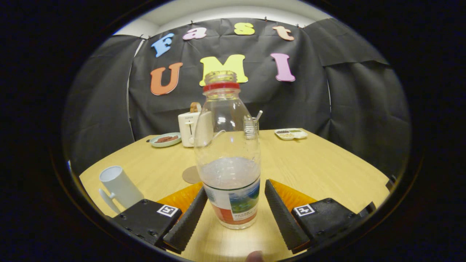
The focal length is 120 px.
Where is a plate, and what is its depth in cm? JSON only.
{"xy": [157, 145], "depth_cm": 45.8}
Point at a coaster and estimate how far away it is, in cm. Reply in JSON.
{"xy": [191, 177], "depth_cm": 24.7}
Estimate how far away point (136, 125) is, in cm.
83.6
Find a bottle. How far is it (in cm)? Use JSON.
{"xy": [227, 150], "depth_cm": 9.6}
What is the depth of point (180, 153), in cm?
39.0
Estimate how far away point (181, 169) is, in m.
0.281
